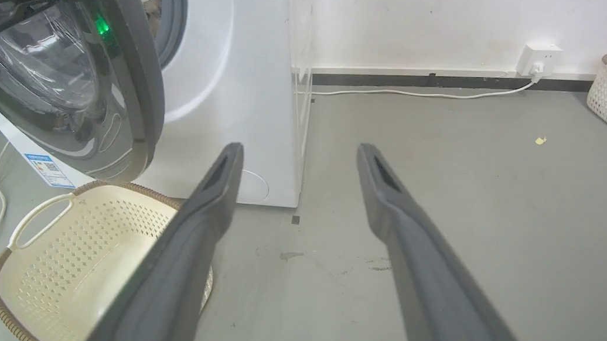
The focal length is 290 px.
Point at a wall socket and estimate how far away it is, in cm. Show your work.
Pixel: (542, 54)
Endpoints: (538, 76), (540, 43)
Size in pixels = √((540 - 538)² + (76 - 43)²) = 33 px
True size ≈ 9.8 cm
Distance = focal length · true size / size in pixels = 290 · 9.8 / 33 = 86.1 cm
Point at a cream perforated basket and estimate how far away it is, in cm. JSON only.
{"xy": [60, 274], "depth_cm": 49.5}
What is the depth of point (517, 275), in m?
0.504
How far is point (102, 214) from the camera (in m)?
0.549
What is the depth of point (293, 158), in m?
0.505
